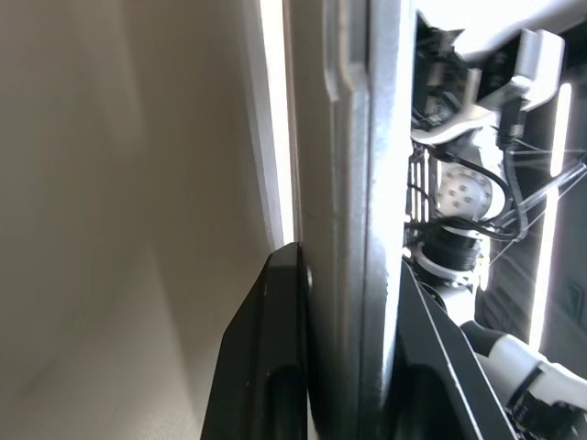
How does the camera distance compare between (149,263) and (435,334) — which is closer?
(435,334)

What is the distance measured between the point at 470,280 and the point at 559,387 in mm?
112

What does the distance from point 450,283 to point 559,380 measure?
117mm

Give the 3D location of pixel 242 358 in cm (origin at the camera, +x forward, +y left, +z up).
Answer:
(6.1, 0.9, -2.4)

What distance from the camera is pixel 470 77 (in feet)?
0.825

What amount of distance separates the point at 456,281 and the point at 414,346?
324 millimetres

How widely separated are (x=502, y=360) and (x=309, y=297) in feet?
1.147

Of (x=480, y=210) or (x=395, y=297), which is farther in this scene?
(x=480, y=210)

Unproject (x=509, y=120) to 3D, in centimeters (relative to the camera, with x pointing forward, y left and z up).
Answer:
(24.8, -14.8, 6.8)

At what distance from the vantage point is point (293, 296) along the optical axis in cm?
6.9

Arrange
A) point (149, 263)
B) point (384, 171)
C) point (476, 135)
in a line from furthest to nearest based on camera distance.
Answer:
point (476, 135)
point (149, 263)
point (384, 171)

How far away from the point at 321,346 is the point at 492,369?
347 mm

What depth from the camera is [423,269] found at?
36.1 centimetres

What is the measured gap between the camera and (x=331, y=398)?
63mm

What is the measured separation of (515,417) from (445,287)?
0.398ft

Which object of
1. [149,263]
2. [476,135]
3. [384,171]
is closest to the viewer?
[384,171]

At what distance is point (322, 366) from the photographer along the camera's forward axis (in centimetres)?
6.4

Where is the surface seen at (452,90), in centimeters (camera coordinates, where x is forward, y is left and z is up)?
(26.1, -11.4, 9.3)

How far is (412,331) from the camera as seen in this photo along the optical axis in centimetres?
6.4

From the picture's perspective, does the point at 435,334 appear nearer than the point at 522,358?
Yes

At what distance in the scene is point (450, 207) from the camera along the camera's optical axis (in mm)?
327

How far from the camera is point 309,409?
0.228 ft

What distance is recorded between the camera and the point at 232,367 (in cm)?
6.0
